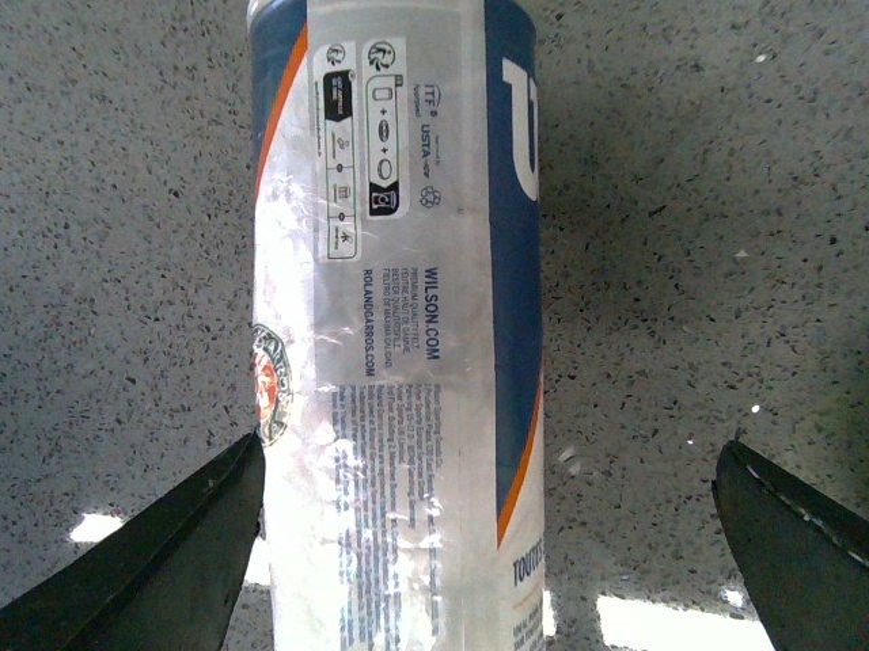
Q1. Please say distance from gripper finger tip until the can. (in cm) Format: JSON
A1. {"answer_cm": 3.2}

